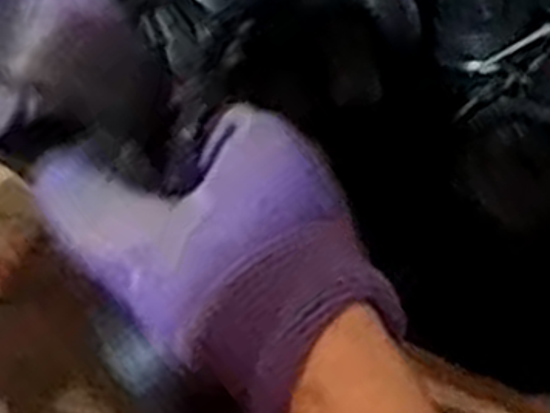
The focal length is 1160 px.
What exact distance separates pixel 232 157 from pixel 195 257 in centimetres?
3.4

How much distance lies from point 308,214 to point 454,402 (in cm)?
14.6

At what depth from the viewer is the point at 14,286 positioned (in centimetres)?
82.1

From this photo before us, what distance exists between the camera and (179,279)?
33.3cm

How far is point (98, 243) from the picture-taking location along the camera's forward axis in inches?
13.73

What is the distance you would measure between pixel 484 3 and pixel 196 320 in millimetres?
418

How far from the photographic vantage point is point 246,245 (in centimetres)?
33.2

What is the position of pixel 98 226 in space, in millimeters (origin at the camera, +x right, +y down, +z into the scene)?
(-51, 5, 351)

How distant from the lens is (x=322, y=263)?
13.04 inches

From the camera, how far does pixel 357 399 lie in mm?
321

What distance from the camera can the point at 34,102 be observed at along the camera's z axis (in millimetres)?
324

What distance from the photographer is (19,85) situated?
317 mm

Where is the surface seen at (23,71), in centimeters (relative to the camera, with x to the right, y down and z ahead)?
(-6.7, -3.6, 31.8)

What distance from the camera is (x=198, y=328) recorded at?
330 millimetres

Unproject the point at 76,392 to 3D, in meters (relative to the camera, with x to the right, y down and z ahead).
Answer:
(-0.129, 0.121, 0.802)

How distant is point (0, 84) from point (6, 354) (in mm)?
524
